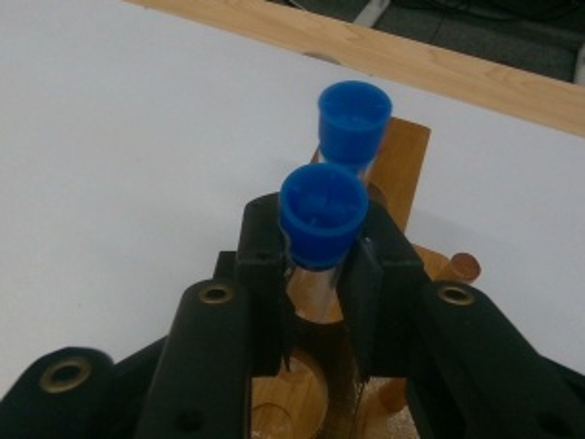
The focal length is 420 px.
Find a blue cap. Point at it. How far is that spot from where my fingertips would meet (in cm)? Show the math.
Where the fingertips would meet: at (302, 233), depth ≈ 11.2 cm
Blue cap: at (323, 194), depth ≈ 8.1 cm
Forward = object depth - fingertip depth = 8.1 - 11.2 = -3.1 cm
Right of the fingertips ≈ 0.1 cm
Down from the fingertips ≈ -0.9 cm
Total distance = √(forward² + right² + down²) = √((-3.1)² + 0.1² + (-0.9)²) = 3.2 cm
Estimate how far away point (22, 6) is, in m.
0.351
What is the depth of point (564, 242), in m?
0.225
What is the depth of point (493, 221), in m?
0.232
